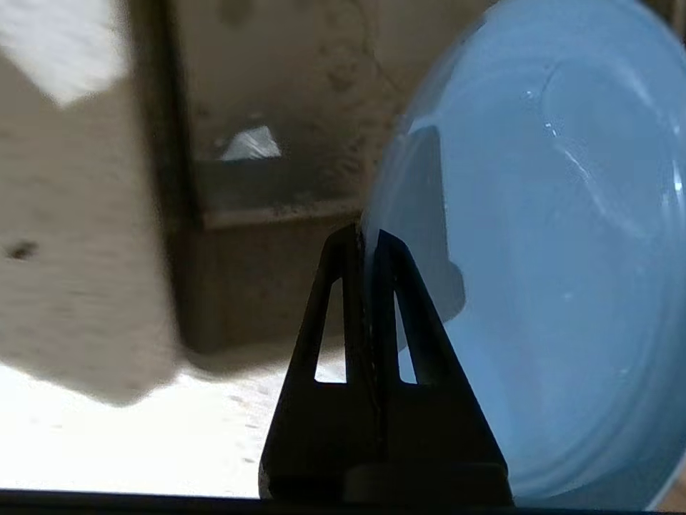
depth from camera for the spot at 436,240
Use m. About 0.151 metres.
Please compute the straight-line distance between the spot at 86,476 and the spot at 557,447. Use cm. About 18.1 centimetres.
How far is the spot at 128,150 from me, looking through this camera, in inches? About 5.8 inches.
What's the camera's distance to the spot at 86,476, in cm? About 15.9 centimetres.
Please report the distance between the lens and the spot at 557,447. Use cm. About 19.2 centimetres.
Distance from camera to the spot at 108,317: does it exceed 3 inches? Yep.
